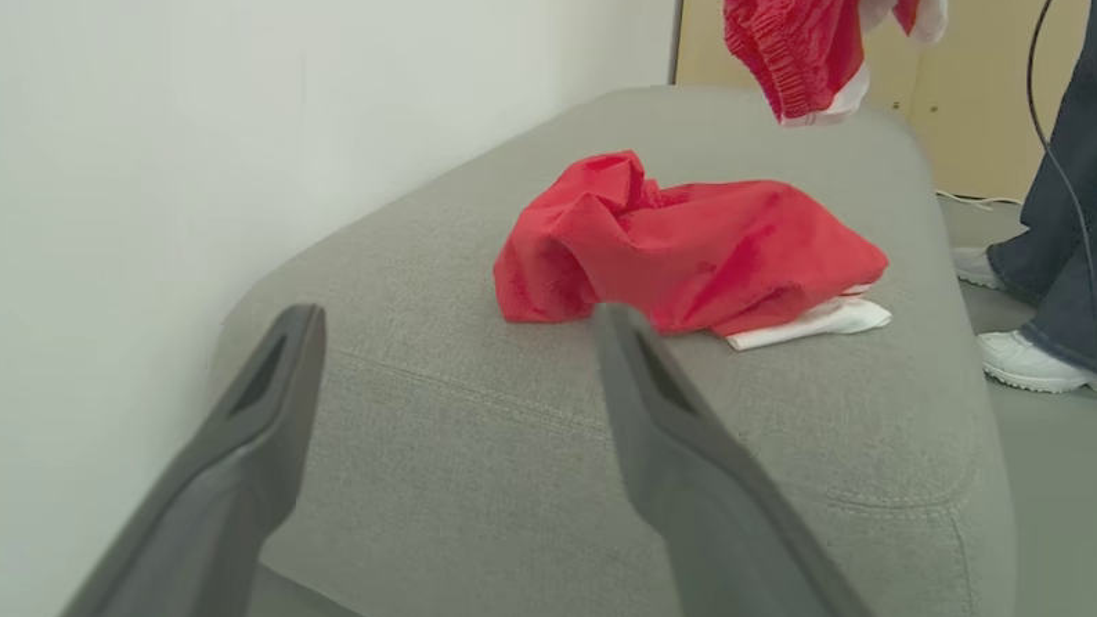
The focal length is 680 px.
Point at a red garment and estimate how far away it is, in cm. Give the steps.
Location: (722, 256)
Opposite edges: (512, 232), (886, 259)
Size in the image = √((886 − 512)² + (259 − 232)²) = 375 px
True size ≈ 22.2 cm
Depth = focal length × true size ÷ size in the image = 680 × 22.2 ÷ 375 = 40.3 cm
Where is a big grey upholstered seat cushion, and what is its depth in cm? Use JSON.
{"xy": [464, 529], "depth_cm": 39.7}
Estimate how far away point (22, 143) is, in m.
0.408
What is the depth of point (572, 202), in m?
0.384
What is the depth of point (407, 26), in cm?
71.4
